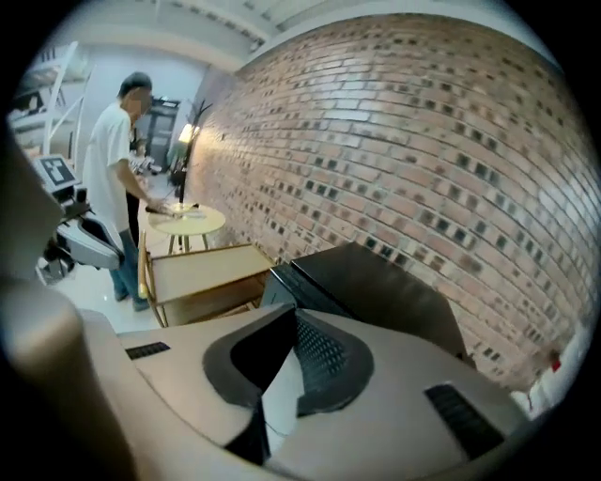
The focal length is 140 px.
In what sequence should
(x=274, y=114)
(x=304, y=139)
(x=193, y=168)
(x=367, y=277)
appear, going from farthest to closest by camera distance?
(x=193, y=168)
(x=274, y=114)
(x=304, y=139)
(x=367, y=277)

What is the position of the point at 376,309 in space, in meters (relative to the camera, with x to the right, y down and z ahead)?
(0.126, 0.120, 0.195)

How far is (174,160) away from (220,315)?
16.075ft

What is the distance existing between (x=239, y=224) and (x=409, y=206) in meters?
1.178

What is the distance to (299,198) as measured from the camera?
74.0 centimetres

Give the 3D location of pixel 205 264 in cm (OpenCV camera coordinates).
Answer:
(-48.1, 15.5, 65.4)

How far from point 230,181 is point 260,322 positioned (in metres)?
1.441

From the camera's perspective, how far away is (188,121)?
2402 millimetres

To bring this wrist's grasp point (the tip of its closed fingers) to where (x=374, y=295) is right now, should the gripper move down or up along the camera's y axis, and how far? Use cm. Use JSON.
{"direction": "down", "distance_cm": 5.9}

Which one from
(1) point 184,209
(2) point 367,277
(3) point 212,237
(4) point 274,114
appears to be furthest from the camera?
(3) point 212,237

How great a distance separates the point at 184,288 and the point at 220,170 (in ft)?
4.612

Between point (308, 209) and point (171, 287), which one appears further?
point (308, 209)

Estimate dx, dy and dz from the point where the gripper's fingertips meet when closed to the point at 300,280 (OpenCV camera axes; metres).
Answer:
(0.011, 0.019, 0.109)

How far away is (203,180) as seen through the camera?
189.0cm

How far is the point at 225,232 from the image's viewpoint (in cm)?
140.2

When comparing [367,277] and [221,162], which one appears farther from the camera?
[221,162]

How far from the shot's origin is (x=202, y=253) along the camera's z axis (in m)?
0.718

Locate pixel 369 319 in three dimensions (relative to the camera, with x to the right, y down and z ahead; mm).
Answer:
(101, 120, 169)

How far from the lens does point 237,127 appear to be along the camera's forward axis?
1140 mm

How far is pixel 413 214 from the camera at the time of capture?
41.7 centimetres

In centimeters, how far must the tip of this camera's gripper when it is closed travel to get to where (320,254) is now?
21.8

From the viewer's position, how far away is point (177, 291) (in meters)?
0.449

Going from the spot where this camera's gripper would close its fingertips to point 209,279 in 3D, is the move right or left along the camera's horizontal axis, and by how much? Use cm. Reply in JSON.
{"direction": "left", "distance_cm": 39.9}

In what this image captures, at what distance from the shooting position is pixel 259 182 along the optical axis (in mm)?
949

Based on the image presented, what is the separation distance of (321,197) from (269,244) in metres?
0.475

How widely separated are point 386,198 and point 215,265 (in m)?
0.844

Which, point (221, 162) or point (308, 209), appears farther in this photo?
point (221, 162)
